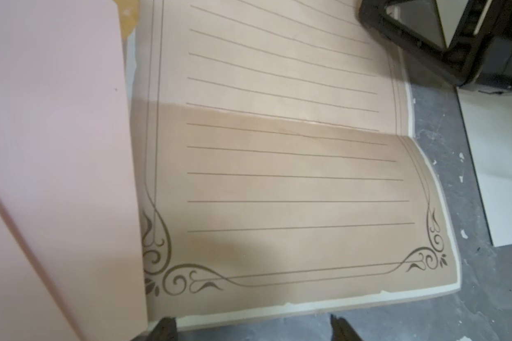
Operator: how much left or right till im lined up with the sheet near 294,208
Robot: right 2.4 cm
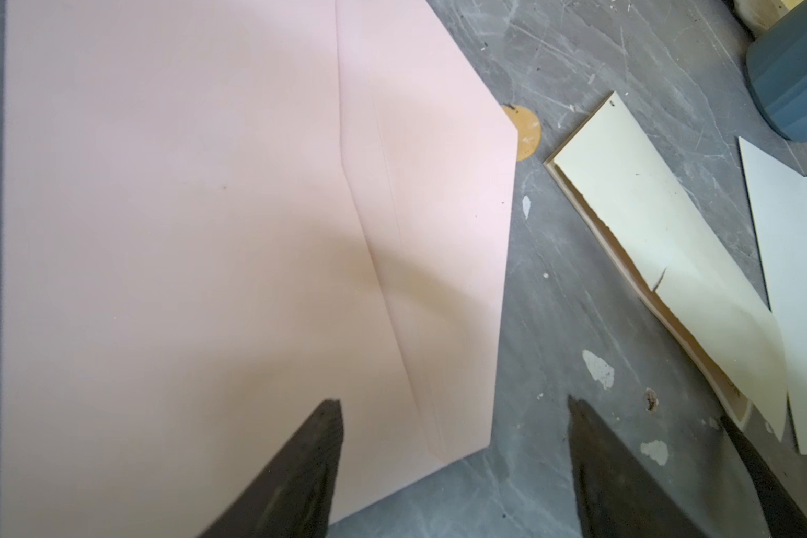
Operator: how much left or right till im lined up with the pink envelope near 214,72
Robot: left 8.5 cm
